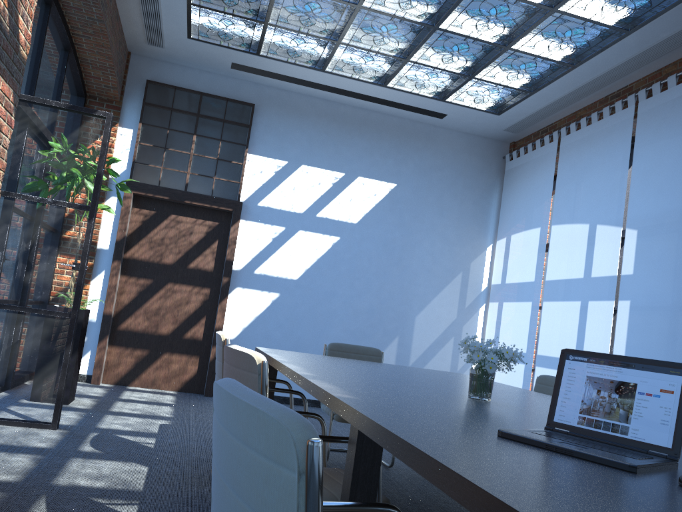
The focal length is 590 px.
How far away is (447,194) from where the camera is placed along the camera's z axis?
818 cm

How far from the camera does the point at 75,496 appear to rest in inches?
121

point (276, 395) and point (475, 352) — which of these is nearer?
point (475, 352)

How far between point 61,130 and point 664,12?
16.3 feet

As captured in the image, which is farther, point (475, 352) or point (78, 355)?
point (78, 355)

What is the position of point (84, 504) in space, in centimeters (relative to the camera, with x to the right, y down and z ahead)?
(-129, 113, 296)

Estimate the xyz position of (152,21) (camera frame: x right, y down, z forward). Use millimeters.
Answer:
(-2021, -2758, 6318)

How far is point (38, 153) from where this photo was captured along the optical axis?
177 inches

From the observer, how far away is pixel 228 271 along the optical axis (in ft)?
24.0

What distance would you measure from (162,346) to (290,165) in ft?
9.16

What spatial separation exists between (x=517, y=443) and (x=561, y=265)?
5465mm

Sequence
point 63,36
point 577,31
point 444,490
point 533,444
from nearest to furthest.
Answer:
point 444,490 < point 533,444 < point 577,31 < point 63,36

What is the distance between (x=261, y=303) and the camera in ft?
24.5

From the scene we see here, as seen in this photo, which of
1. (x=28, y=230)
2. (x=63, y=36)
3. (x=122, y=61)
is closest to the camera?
(x=28, y=230)

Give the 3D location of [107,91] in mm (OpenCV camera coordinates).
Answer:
(-2733, -2206, 6909)

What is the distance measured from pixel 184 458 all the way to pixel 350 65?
4.66m

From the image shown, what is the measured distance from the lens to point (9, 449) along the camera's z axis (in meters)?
3.74

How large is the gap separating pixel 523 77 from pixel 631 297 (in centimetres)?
262

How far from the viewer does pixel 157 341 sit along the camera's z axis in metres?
7.20

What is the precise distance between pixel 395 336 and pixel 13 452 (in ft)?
16.6

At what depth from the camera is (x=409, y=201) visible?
8033mm

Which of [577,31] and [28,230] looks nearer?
[28,230]

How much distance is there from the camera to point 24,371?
174 inches
